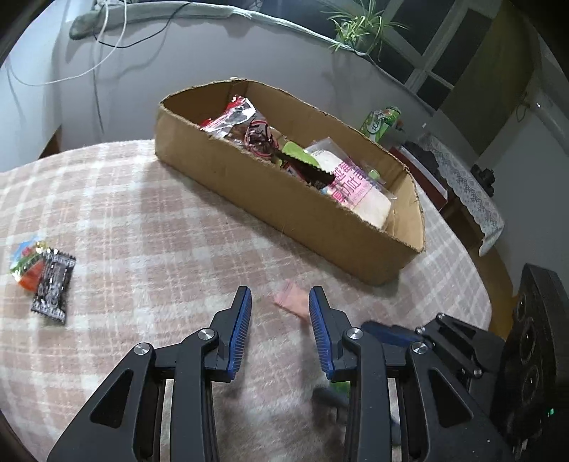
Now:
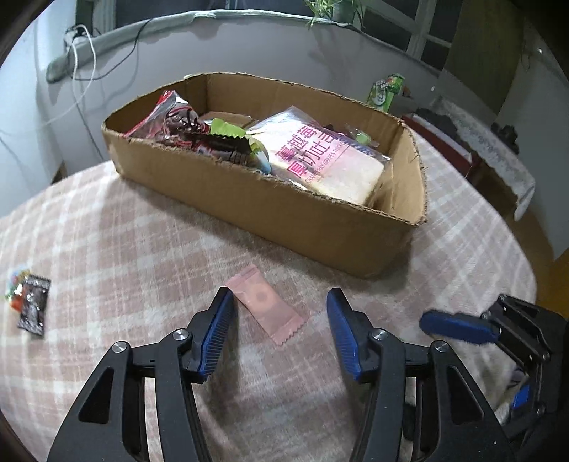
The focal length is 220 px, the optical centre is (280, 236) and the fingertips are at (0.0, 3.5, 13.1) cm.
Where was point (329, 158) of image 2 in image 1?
[360, 192]
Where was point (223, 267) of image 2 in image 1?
[274, 265]
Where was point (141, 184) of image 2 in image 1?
[184, 174]
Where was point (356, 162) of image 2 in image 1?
[375, 198]
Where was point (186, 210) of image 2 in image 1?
[235, 210]
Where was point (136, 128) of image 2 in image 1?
[215, 125]
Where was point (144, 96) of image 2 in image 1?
[199, 88]
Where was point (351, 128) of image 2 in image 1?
[364, 163]
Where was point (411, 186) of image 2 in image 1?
[412, 225]
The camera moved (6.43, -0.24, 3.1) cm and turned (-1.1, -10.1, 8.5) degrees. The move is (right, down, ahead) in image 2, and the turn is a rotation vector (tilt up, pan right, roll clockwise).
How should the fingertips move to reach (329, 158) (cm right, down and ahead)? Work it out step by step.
Same point in image 1: (360, 192)
Lens distortion: small
Without the rotation = (360, 192) rotated by (1.1, 10.1, -8.5) degrees = (399, 168)
Shift in x = 399 − 329 = 70 px
Pixels from centre = 399 − 280 = 119 px
Depth = (focal length × move right − pixels from centre × move ahead) ÷ shift = (220 × 6.43 − 119 × 3.1) ÷ 70 = (1414.6 − 368.9) ÷ 70 = 1045.7 ÷ 70 = 14.9 cm
Right of the camera ≈ 3.5 cm
Down from the camera ≈ -5.7 cm
Offset = (right, down, depth) − fingertips = (3.5, -5.7, 14.9) − (0.0, 3.5, 13.1) = (3.5, -9.2, 1.8) cm
Is that point where the fingertips would close? no
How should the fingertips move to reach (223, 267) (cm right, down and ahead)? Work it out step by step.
Same point in image 1: (274, 265)
Lens distortion: small
Without the rotation = (274, 265) rotated by (1.1, 10.1, -8.5) degrees = (317, 259)
Shift in x = 317 − 223 = 94 px
Pixels from centre = 317 − 280 = 37 px
Depth = (focal length × move right − pixels from centre × move ahead) ÷ shift = (220 × 6.43 − 37 × 3.1) ÷ 94 = (1414.6 − 114.7) ÷ 94 = 1299.9 ÷ 94 = 13.8 cm
Right of the camera = (x − centre x) × depth ÷ focal length = (223 − 280) × 13.8 ÷ 220 = -3.6 cm
Down from the camera = (y − centre y) × depth ÷ focal length = (267 − 236) × 13.8 ÷ 220 = 1.9 cm
Offset = (right, down, depth) − fingertips = (-3.6, 1.9, 13.8) − (0.0, 3.5, 13.1) = (-3.6, -1.6, 0.7) cm
Is that point where the fingertips would close? maybe
